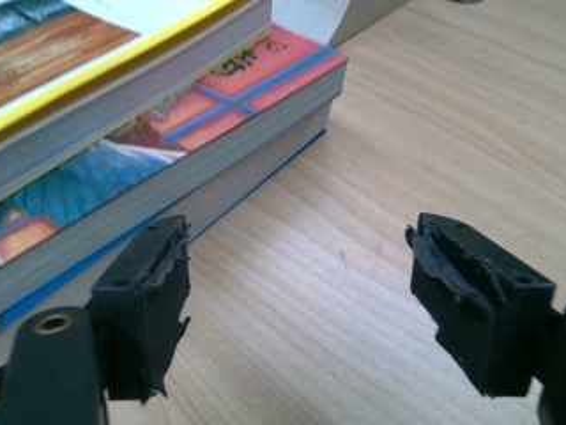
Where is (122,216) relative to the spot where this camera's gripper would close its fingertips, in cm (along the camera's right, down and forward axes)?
(-5.9, -0.7, 1.7)

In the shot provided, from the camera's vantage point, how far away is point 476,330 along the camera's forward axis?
0.074 m

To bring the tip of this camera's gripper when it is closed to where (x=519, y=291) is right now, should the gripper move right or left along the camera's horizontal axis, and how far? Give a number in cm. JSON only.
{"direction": "right", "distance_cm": 3.6}

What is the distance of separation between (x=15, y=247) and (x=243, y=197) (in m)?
0.102

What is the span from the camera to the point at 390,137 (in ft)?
0.745

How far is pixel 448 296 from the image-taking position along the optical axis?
0.082 m

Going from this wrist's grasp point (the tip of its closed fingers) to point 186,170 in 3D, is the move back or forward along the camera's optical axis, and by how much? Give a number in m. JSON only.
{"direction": "forward", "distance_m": 0.027}

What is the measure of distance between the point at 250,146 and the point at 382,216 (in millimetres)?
78

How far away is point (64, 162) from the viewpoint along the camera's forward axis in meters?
0.133

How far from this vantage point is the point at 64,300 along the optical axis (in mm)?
129

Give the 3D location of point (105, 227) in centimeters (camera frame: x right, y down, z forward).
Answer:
(-6.0, 0.5, 12.7)

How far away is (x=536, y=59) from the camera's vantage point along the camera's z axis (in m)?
0.287

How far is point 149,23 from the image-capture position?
15.0 cm

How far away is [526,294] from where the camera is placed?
0.067m

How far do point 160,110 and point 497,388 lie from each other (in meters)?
0.139

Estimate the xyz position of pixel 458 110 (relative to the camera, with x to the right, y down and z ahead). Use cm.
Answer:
(11.1, -6.4, 24.6)

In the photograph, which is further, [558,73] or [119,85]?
[558,73]

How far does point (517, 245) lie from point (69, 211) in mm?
195

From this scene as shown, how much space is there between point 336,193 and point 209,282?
0.079 m

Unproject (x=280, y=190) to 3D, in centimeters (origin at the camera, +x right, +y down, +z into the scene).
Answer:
(-0.2, -1.1, 19.8)

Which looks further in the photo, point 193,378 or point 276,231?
point 276,231

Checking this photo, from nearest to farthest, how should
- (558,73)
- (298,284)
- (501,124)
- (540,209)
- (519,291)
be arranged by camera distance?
(519,291), (298,284), (540,209), (501,124), (558,73)

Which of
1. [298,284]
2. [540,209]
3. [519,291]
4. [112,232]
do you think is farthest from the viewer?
[540,209]

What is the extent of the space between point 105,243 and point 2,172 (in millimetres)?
38

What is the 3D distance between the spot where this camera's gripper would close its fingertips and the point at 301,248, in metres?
0.067

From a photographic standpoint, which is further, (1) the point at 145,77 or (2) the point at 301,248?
(2) the point at 301,248

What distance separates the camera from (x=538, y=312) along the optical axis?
68 millimetres
